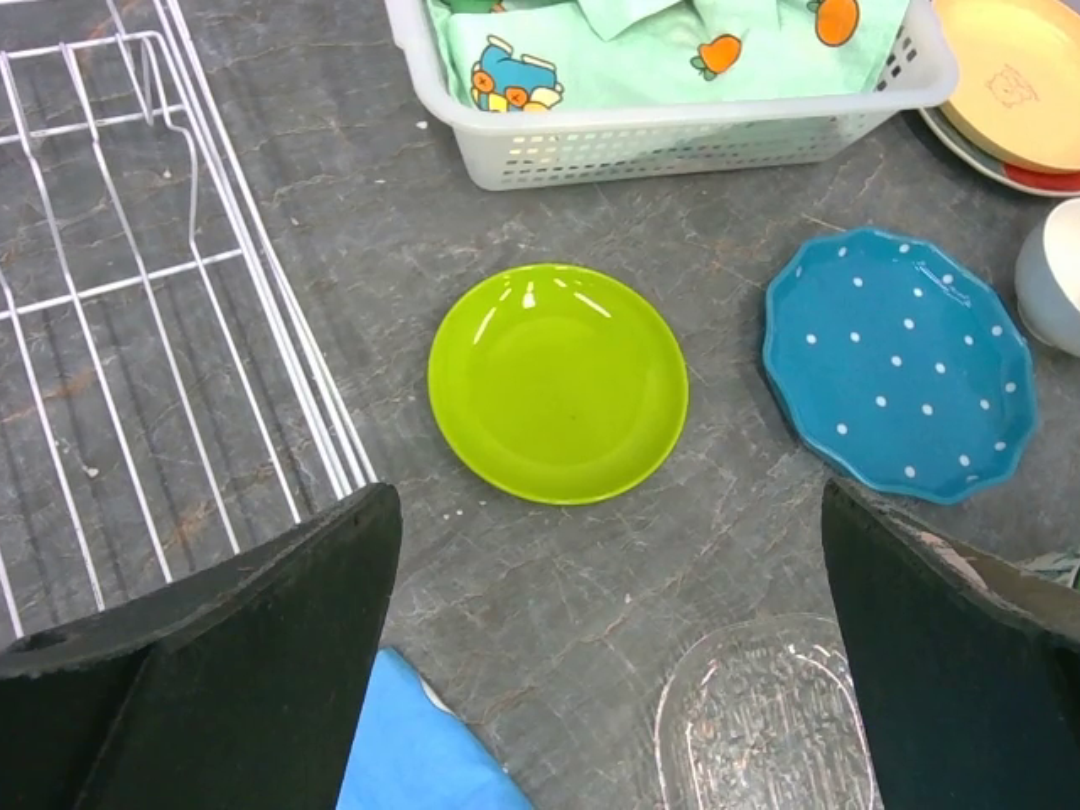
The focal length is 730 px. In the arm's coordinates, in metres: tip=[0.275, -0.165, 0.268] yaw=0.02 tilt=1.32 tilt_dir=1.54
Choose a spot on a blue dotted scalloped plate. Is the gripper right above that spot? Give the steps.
Blue dotted scalloped plate: at (896, 350)
Going straight down, the gripper lands at: (511, 645)
Gap right in the image: about 0.246 m
Gap up in the image: about 0.194 m
Image right, in the arm's axes = (cos(yaw), sin(yaw)) = (cos(0.02), sin(0.02)) = (1.000, 0.020)
Image up, in the arm's axes = (-sin(yaw), cos(yaw)) = (-0.020, 1.000)
Move = gap right * image right + gap up * image up = 0.246 * (1.000, 0.020) + 0.194 * (-0.020, 1.000) = (0.242, 0.199) m
New position = tip + move = (0.275, -0.165) + (0.242, 0.199) = (0.517, 0.034) m
Distance to move = sqrt(0.242^2 + 0.199^2) = 0.313 m
Lined up (within 0.02 m)? 0.313 >= 0.02, so no
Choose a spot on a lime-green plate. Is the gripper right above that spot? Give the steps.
Lime-green plate: at (559, 388)
Going straight down, the gripper lands at: (511, 645)
Gap right in the image: about 0.019 m
Gap up in the image: about 0.145 m
Image right, in the arm's axes = (cos(yaw), sin(yaw)) = (cos(0.02), sin(0.02)) = (1.000, 0.020)
Image up, in the arm's axes = (-sin(yaw), cos(yaw)) = (-0.020, 1.000)
Move = gap right * image right + gap up * image up = 0.019 * (1.000, 0.020) + 0.145 * (-0.020, 1.000) = (0.016, 0.145) m
New position = tip + move = (0.275, -0.165) + (0.016, 0.145) = (0.291, -0.020) m
Distance to move = sqrt(0.016^2 + 0.145^2) = 0.146 m
Lined up (within 0.02 m)? 0.146 >= 0.02, so no
